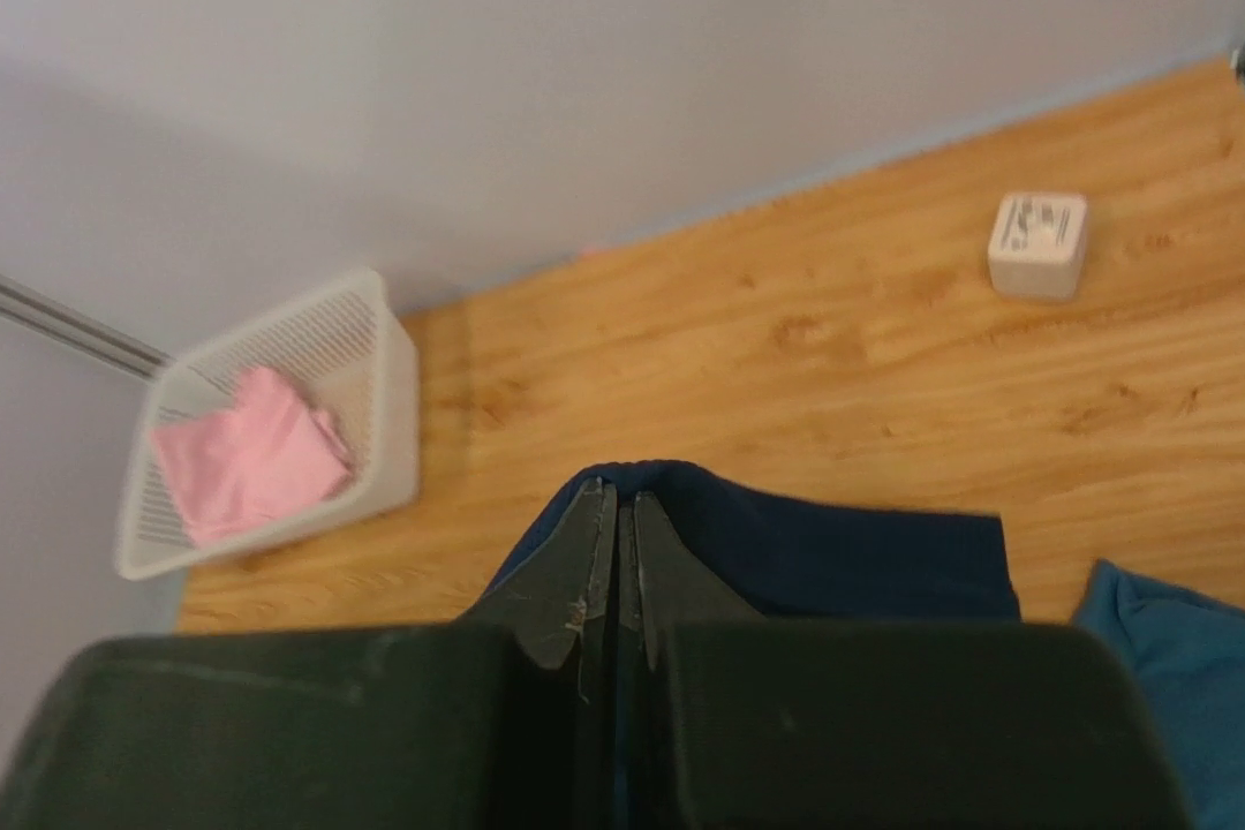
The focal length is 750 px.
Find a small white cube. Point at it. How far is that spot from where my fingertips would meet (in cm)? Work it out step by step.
Where the fingertips would meet: at (620, 498), depth ≈ 14.9 cm
Small white cube: at (1038, 242), depth ≈ 52.1 cm
Ahead = object depth - fingertip depth = 52.1 - 14.9 = 37.2 cm
Right of the fingertips ≈ 29.3 cm
Down from the fingertips ≈ -13.7 cm
Total distance = sqrt(ahead^2 + right^2 + down^2) = sqrt(37.2^2 + 29.3^2 + (-13.7)^2) = 49.3 cm
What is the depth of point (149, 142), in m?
0.65
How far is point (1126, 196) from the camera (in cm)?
57.0
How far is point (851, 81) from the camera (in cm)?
61.9
